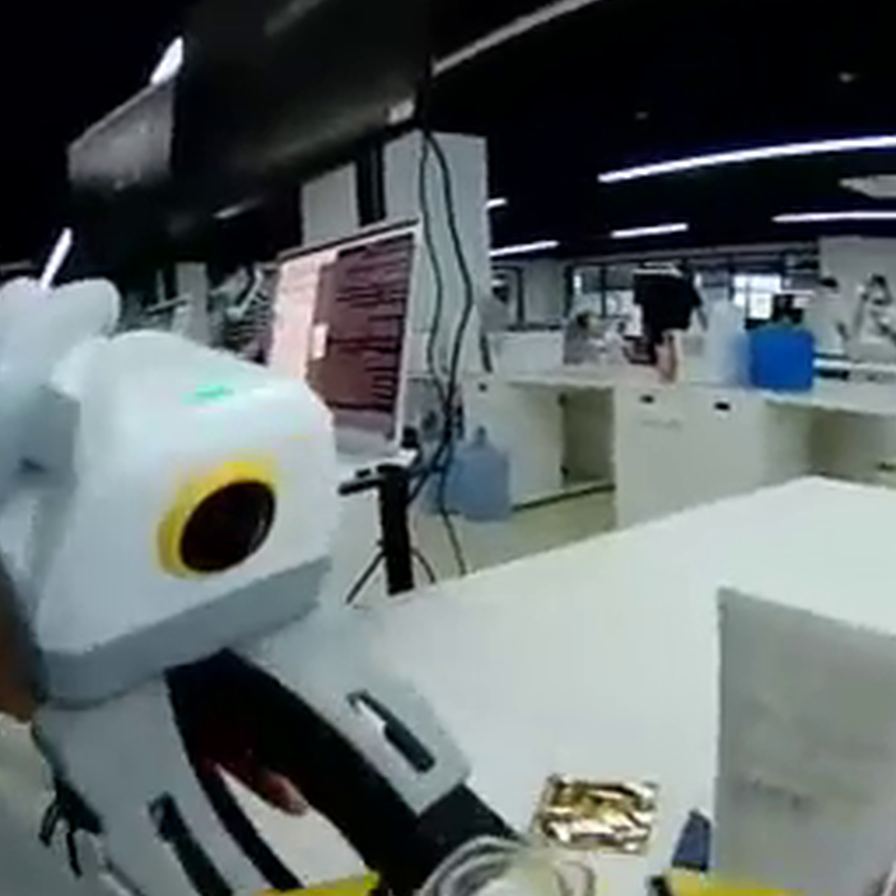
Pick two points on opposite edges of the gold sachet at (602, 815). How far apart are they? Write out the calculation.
Real size ≈ 6.4 cm
Opposite edges: (537, 811), (656, 819)
Apparent size = sqrt((656 - 537)^2 + (819 - 811)^2) = 119 px
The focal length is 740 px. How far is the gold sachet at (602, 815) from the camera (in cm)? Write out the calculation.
Distance from the camera = focal length * real size / apparent size = 740 * 6.4 / 119 = 39.8 cm
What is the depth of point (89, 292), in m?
0.135
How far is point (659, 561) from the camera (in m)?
0.793
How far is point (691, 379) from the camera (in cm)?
304.3
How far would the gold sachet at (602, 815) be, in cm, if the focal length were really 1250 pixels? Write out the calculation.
Distance from the camera = focal length * real size / apparent size = 1250 * 6.4 / 119 = 67.2 cm
